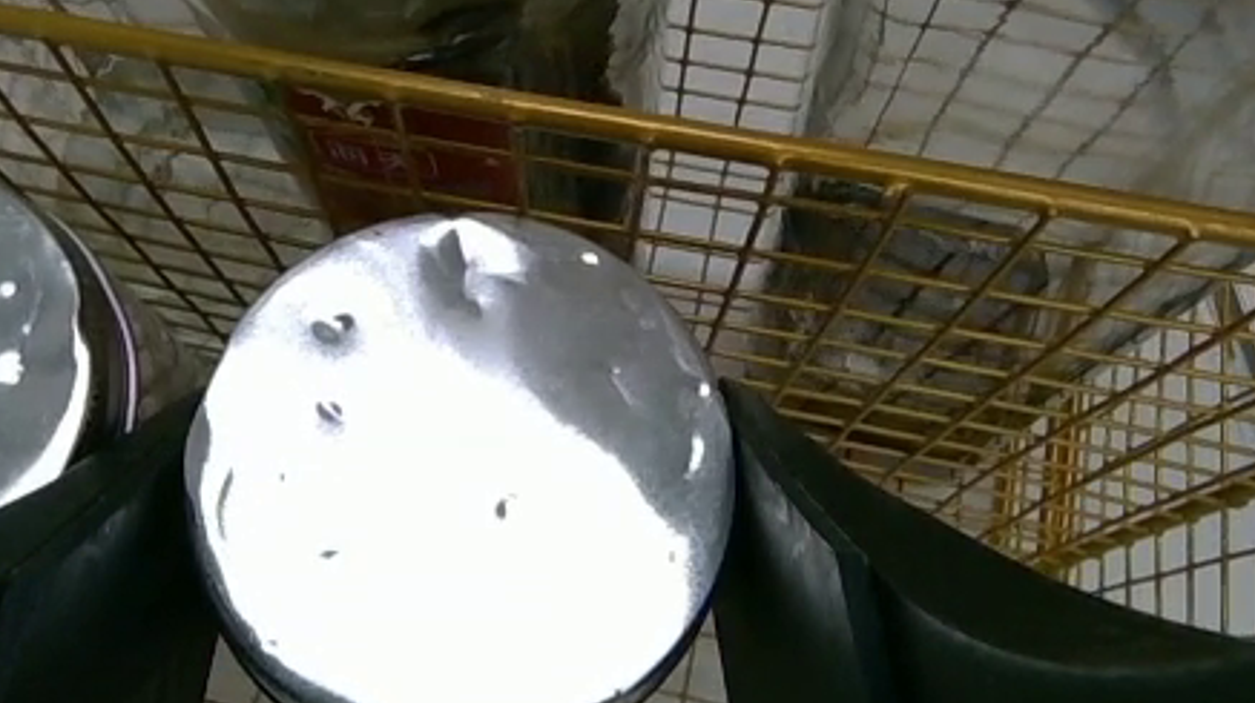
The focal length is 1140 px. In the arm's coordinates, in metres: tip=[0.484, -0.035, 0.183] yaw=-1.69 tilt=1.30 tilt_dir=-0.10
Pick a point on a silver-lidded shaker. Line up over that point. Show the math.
Silver-lidded shaker: pixel (455, 483)
Going straight down, the gripper lands at: (471, 407)
Offset right in the picture ~ 0.003 m
Offset up in the picture ~ -0.018 m
Picture right, in the arm's axes = (cos(yaw), sin(yaw)) = (cos(-1.69), sin(-1.69)) = (-0.119, -0.993)
Picture up, in the arm's axes = (-sin(yaw), cos(yaw)) = (0.993, -0.119)
Move = offset right * picture right + offset up * picture up = 0.003 * (-0.119, -0.993) + (-0.018) * (0.993, -0.119) = (-0.018, -0.001) m
New position = tip + move = (0.484, -0.035) + (-0.018, -0.001) = (0.466, -0.036) m
Length of the move = sqrt((-0.018)**2 + (-0.001)**2) = 0.018 m
Lined up before moving (within 0.02 m)? 0.018 < 0.02, so yes
